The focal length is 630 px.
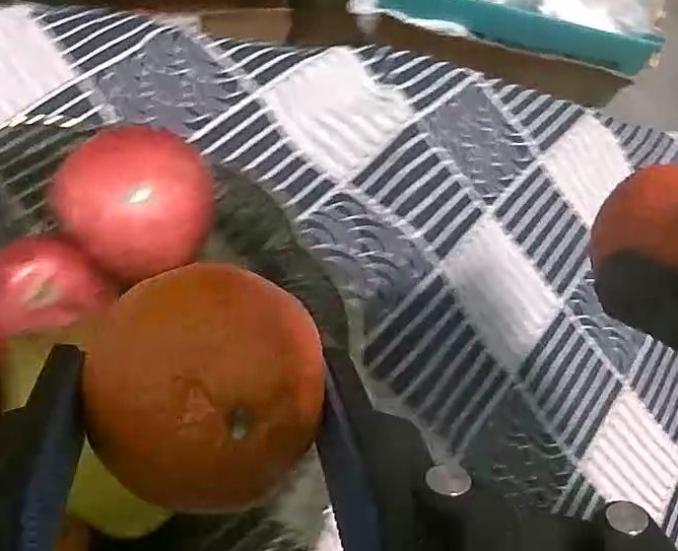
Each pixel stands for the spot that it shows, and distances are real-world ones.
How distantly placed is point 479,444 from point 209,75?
0.250 meters

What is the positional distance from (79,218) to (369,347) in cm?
14.7

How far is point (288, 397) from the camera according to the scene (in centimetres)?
10.1

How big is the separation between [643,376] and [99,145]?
364 mm

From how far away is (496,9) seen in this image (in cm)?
53.0

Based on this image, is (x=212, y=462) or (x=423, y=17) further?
(x=423, y=17)

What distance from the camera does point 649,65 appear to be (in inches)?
25.11

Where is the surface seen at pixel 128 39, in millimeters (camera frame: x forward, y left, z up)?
(337, 123, 141)

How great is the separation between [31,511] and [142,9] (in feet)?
2.358

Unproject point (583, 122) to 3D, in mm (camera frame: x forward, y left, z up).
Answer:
(434, -188, 107)

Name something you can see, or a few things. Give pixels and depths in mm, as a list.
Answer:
- checked tablecloth [403,165]: 354 mm

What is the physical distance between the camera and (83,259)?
236 millimetres

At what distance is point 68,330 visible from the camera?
0.192 m

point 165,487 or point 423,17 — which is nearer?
point 165,487

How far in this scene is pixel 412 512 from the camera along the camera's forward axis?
0.081 metres

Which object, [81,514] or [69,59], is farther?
[69,59]

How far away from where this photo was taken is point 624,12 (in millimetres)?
606

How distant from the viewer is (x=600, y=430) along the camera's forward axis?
0.351m
